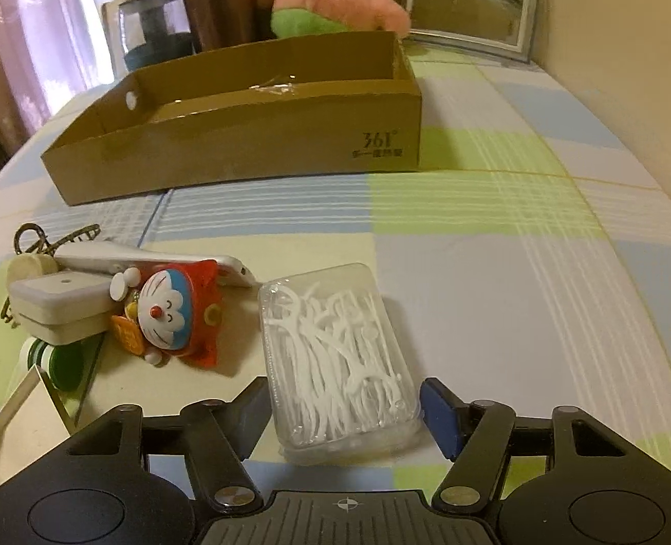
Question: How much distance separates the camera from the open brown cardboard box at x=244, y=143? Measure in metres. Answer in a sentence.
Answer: The estimated depth of the open brown cardboard box at x=244, y=143 from the camera is 0.272 m.

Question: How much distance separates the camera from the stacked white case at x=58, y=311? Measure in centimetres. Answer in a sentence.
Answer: The stacked white case at x=58, y=311 appears at a camera distance of 16.2 cm.

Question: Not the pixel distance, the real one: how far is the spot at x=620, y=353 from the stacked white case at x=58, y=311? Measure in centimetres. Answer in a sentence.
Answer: In the real scene, the spot at x=620, y=353 and the stacked white case at x=58, y=311 are separated by 30.5 cm, point to point.

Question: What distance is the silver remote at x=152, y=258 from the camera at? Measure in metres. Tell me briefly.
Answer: The silver remote at x=152, y=258 sits 0.194 m from the camera.

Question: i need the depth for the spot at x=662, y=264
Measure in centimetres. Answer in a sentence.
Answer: The camera sees the spot at x=662, y=264 at a depth of 20.7 cm.

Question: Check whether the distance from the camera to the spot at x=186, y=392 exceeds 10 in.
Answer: No

